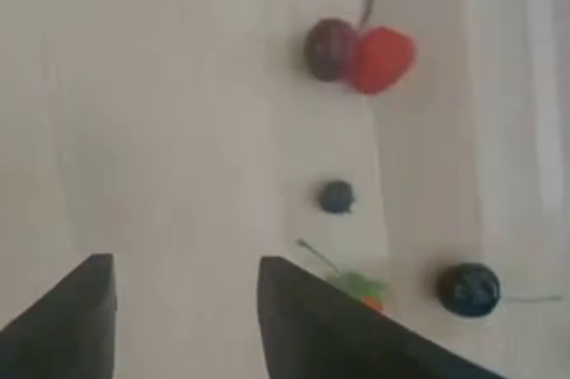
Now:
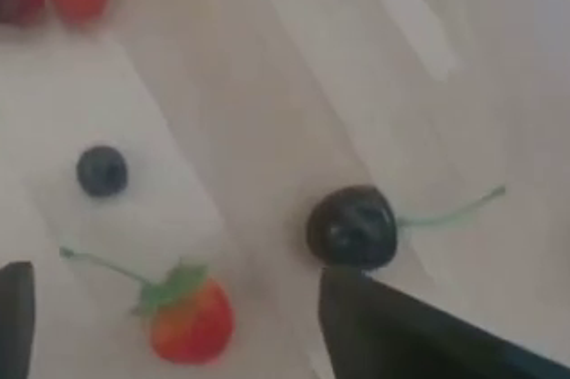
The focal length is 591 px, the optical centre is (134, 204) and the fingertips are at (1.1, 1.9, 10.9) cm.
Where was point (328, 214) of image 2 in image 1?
[463, 278]
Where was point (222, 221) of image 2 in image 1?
[387, 253]
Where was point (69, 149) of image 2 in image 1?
[316, 171]
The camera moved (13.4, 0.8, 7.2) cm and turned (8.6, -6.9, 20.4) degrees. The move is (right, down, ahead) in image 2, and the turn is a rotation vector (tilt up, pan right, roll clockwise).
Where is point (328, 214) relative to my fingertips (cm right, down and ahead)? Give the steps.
Same point in image 1: (463, 278)
Lens distortion: small
With the camera's turn undone = (463, 278) rotated by (-8.6, 6.9, -20.4) degrees = (591, 232)
Disparity in x = 591 - 328 = 263 px
Pixels from centre = 591 - 134 = 457 px
Depth = (focal length * move right - pixels from centre * move ahead) / disparity = (591 * 13.4 - 457 * 7.2) / 263 = (7919.4 - 3290.4) / 263 = 4629 / 263 = 17.6 cm
Right of the camera = (x - centre x) * depth / focal length = (328 - 134) * 17.6 / 591 = 5.8 cm
Down from the camera = (y - centre y) * depth / focal length = (214 - 204) * 17.6 / 591 = 0.3 cm
Offset = (right, down, depth) - fingertips = (5.8, 0.3, 17.6) - (1.1, 1.9, 10.9) = (4.7, -1.6, 6.7) cm
Between the fingers? no
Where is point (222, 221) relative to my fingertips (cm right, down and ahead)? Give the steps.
Same point in image 1: (387, 253)
Lens distortion: small
With the camera's turn undone = (387, 253) rotated by (-8.6, 6.9, -20.4) degrees = (496, 236)
Disparity in x = 496 - 222 = 274 px
Pixels from centre = 496 - 134 = 362 px
Depth = (focal length * move right - pixels from centre * move ahead) / disparity = (591 * 13.4 - 362 * 7.2) / 274 = (7919.4 - 2606.4) / 274 = 5313 / 274 = 19.4 cm
Right of the camera = (x - centre x) * depth / focal length = (222 - 134) * 19.4 / 591 = 2.9 cm
Down from the camera = (y - centre y) * depth / focal length = (221 - 204) * 19.4 / 591 = 0.6 cm
Offset = (right, down, depth) - fingertips = (2.9, 0.6, 19.4) - (1.1, 1.9, 10.9) = (1.8, -1.3, 8.5) cm
Between the fingers? no
